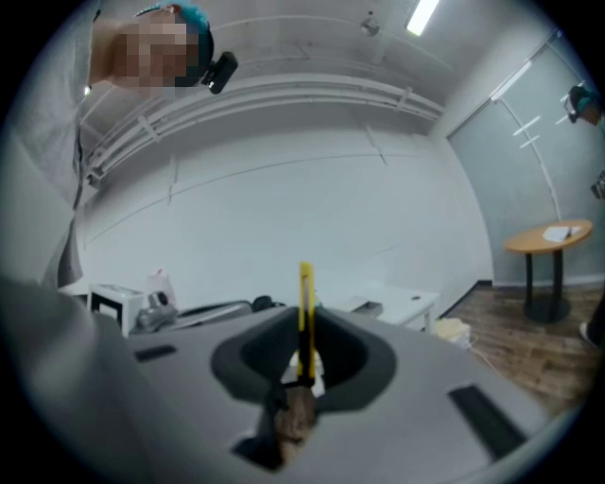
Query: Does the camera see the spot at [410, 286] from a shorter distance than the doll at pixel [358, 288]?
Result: I can't see the doll here.
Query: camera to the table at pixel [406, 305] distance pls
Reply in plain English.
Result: The depth at the table at pixel [406, 305] is 25.2in.
